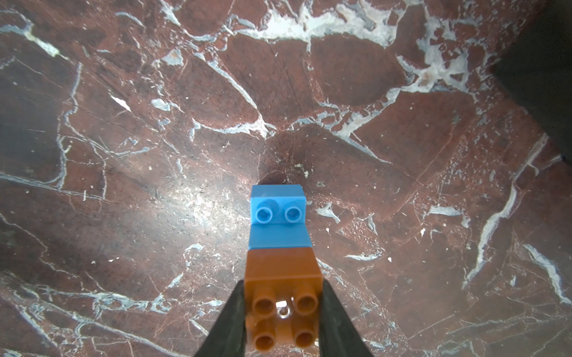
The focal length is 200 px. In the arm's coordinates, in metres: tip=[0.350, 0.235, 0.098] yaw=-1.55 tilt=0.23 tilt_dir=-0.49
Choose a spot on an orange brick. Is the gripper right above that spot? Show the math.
Orange brick: pixel (280, 269)
Going straight down, the gripper lands at: (282, 289)
Offset right in the picture ≈ -0.002 m
Offset up in the picture ≈ 0.018 m
Picture right, in the arm's axes = (cos(yaw), sin(yaw)) = (cos(-1.55), sin(-1.55)) = (0.021, -1.000)
Picture up, in the arm's axes = (-sin(yaw), cos(yaw)) = (1.000, 0.021)
Move = offset right * picture right + offset up * picture up = -0.002 * (0.021, -1.000) + 0.018 * (1.000, 0.021) = (0.018, 0.002) m
Target = tip + move = (0.350, 0.235) + (0.018, 0.002) = (0.368, 0.237) m
Distance to move = sqrt(0.018^2 + 0.002^2) = 0.018 m
Lined up (within 0.02 m)? 0.018 < 0.02, so yes
